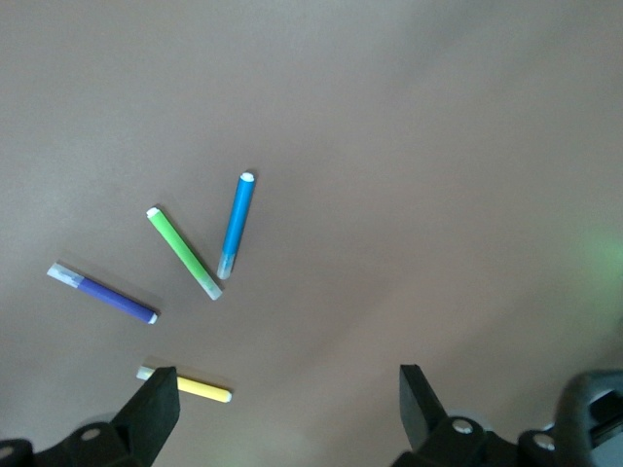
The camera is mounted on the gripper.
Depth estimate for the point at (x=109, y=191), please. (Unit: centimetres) 40.7cm
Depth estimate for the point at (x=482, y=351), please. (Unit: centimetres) 55.9cm
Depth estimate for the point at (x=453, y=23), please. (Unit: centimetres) 36.7cm
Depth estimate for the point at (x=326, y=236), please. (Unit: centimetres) 45.4cm
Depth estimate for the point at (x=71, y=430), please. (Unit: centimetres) 55.2cm
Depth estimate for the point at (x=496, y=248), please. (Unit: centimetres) 48.4cm
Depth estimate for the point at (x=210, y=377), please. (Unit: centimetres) 53.4cm
